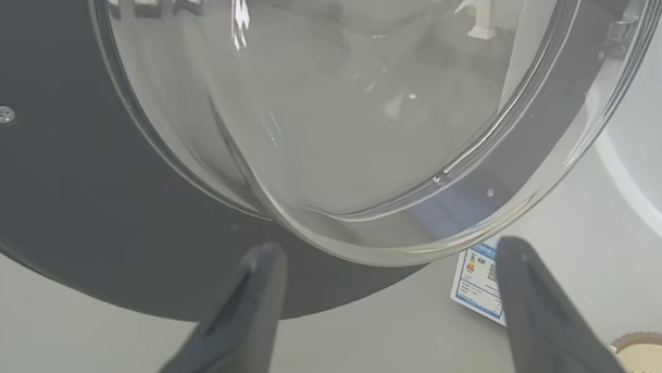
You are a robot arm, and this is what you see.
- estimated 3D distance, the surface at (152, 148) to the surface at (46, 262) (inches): 2.7
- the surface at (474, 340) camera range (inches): 25.3
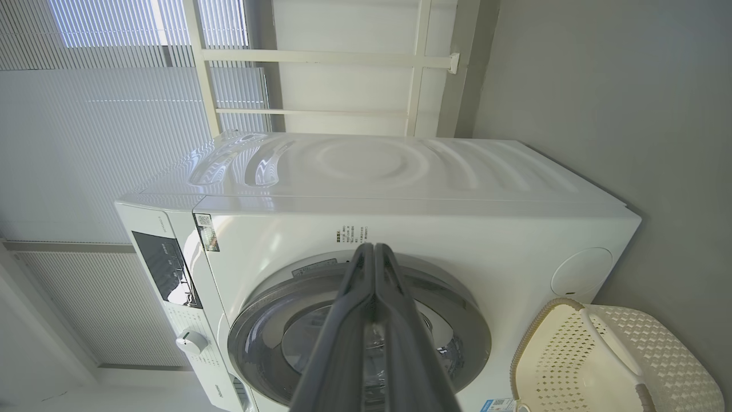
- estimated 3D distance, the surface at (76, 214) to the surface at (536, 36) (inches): 82.2
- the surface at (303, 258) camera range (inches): 16.8
